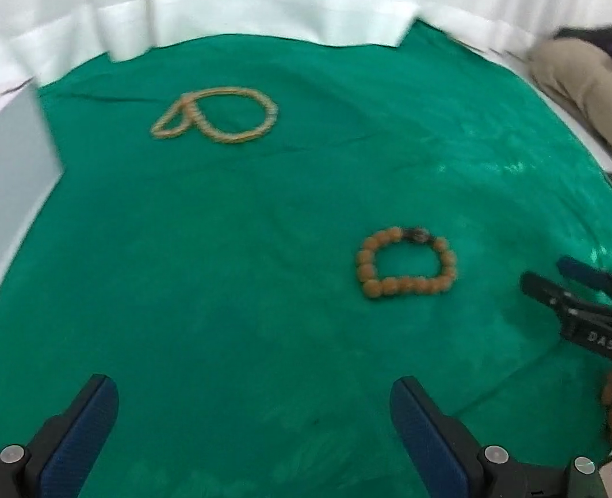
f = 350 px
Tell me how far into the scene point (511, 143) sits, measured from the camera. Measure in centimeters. 40.9
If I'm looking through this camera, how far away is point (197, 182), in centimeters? 27.3
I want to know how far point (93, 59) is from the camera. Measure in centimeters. 40.6
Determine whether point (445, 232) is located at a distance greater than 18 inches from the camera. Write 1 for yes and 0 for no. 0
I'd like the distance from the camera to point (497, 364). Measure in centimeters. 22.0
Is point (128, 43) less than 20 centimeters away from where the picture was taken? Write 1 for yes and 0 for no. 0
